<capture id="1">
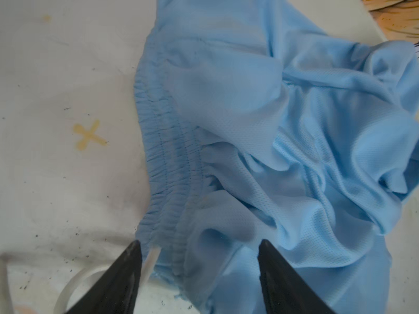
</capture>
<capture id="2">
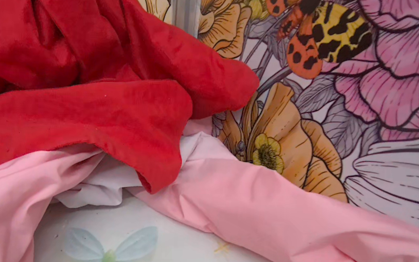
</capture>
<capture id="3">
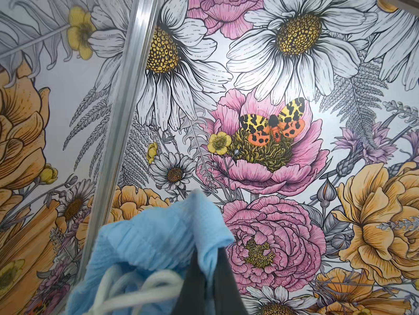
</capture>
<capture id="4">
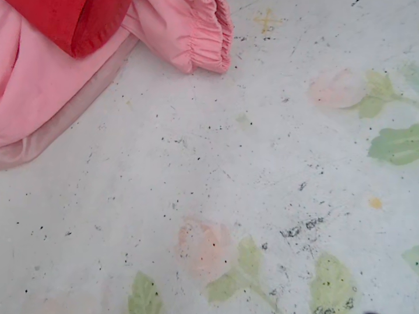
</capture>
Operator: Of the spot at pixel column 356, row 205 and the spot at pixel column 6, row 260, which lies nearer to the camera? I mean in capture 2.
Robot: The spot at pixel column 6, row 260
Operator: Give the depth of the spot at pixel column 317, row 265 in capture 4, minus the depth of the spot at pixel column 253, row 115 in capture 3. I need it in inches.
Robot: -5.6in
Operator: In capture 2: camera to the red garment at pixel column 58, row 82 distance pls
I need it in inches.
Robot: 10.5in
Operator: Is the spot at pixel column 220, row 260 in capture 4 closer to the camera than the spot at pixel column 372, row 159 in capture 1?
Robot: No
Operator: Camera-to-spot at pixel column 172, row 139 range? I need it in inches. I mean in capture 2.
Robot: 12.7in
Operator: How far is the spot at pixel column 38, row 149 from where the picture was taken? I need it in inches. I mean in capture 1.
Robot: 4.6in
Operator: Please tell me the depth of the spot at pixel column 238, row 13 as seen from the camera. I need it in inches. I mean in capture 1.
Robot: 5.8in
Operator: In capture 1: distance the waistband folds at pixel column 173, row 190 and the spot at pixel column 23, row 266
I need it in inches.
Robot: 4.3in
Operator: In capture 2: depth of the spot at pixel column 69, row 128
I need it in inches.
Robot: 9.0in
